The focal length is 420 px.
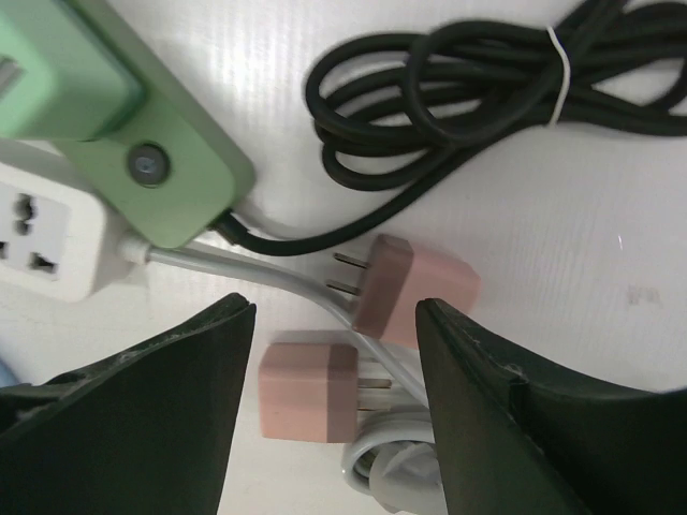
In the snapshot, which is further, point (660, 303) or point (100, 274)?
point (660, 303)

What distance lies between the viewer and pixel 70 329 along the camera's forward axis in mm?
208

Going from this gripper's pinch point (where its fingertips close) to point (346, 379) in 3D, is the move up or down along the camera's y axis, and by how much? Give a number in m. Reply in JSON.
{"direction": "down", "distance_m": 0.036}

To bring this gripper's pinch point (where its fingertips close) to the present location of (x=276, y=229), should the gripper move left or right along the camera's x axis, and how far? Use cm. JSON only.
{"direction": "left", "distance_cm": 2.7}

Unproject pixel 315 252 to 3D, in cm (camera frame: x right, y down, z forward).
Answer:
(-1.1, -0.1, 18.4)

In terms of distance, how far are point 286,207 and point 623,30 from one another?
0.14 m

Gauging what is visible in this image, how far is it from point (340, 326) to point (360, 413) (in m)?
0.04

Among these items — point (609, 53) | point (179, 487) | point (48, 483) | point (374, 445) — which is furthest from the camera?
point (374, 445)

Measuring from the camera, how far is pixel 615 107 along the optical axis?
0.513 feet

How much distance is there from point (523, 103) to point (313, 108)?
0.07 meters

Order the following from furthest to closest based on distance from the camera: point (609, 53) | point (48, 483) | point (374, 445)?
point (374, 445)
point (609, 53)
point (48, 483)

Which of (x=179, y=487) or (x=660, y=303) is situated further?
(x=660, y=303)

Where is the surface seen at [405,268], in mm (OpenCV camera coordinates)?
(26, 6, 168)

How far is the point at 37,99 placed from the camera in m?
0.10

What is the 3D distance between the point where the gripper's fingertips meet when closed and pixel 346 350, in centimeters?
5.8

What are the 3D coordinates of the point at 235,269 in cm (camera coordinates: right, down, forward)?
(-4.8, 0.7, 19.2)

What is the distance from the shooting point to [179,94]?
16.1 centimetres

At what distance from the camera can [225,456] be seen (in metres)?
0.12

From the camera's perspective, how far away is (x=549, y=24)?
0.538ft

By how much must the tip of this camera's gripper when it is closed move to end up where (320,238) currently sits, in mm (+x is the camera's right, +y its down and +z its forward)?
(-6, -25, 33)

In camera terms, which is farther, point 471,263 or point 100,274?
point 471,263

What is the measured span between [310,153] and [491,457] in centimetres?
13.7

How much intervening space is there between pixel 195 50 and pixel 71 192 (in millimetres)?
74

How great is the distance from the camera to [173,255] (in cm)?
18.8

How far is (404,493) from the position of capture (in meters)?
0.18

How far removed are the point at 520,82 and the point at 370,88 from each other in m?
0.05

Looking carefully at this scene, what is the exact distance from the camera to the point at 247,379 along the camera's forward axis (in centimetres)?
21.5
